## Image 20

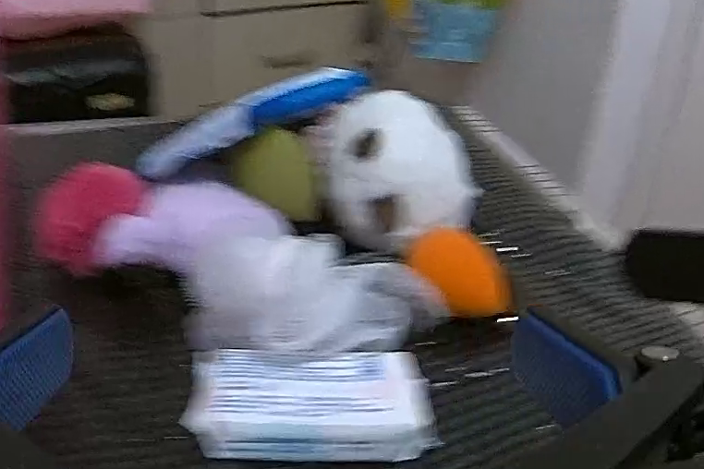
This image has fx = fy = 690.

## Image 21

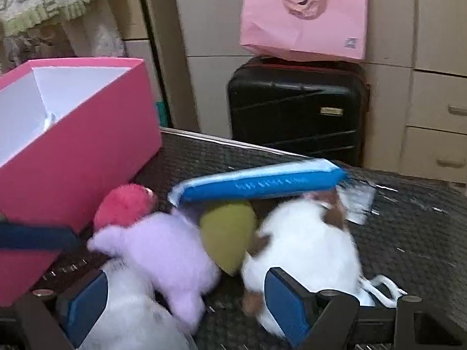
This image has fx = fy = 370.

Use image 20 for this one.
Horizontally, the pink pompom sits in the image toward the left.
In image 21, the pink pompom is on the left.
